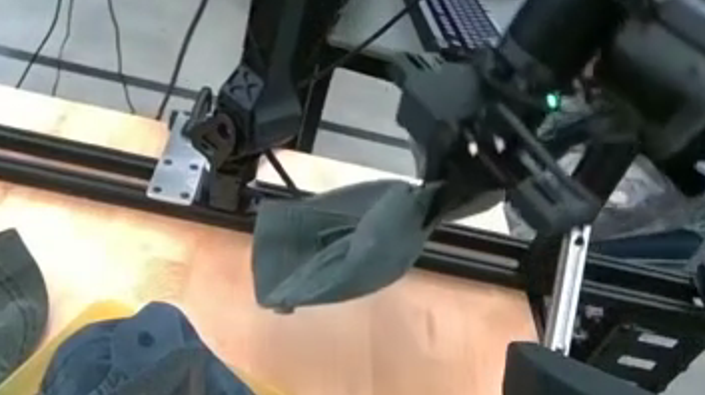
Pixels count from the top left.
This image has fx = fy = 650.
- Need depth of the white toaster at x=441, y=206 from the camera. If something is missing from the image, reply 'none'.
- none
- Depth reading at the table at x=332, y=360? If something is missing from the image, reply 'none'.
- around 60.7 cm
